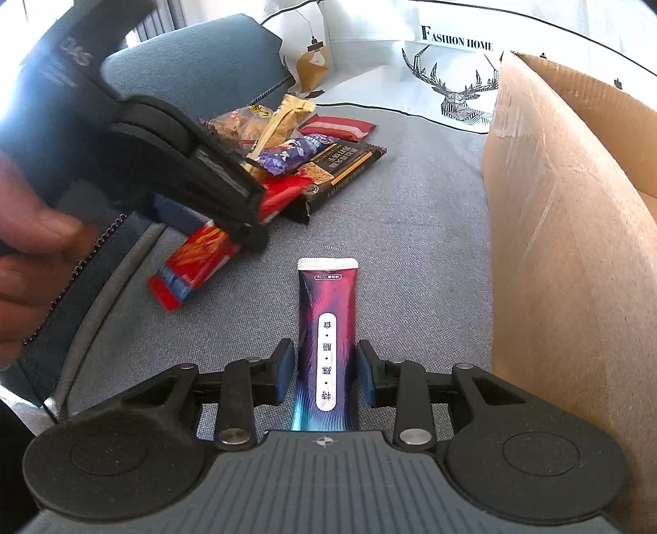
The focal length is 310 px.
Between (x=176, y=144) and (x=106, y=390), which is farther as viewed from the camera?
(x=106, y=390)

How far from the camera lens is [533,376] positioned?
9.8 centimetres

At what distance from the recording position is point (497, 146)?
21.6cm

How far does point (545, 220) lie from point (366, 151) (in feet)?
0.639

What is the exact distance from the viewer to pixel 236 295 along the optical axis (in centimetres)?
20.1

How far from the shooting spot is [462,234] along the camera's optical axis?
21.6 cm

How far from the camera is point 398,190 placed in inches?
9.97

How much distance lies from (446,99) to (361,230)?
333 mm

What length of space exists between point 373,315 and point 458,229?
0.336 ft

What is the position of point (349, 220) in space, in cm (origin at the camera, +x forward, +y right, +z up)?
(23.5, 1.9, 4.2)

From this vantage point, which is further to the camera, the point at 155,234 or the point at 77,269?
the point at 155,234

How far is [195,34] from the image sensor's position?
265 mm

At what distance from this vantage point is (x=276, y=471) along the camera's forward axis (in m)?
0.047

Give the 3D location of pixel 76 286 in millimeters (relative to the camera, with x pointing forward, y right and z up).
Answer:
(181, -194, -9)

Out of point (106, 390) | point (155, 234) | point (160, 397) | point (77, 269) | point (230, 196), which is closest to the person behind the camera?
point (160, 397)

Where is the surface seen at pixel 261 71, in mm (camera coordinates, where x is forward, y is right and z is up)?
(360, -91, 288)

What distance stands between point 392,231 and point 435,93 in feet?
1.110

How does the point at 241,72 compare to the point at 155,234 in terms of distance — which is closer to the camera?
the point at 155,234

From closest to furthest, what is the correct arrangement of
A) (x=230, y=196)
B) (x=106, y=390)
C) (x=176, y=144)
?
1. (x=176, y=144)
2. (x=230, y=196)
3. (x=106, y=390)

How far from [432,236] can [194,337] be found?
18.0 centimetres

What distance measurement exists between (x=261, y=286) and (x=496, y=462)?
178mm

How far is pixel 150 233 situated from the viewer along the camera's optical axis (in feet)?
0.818

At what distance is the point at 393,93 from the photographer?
0.392 metres
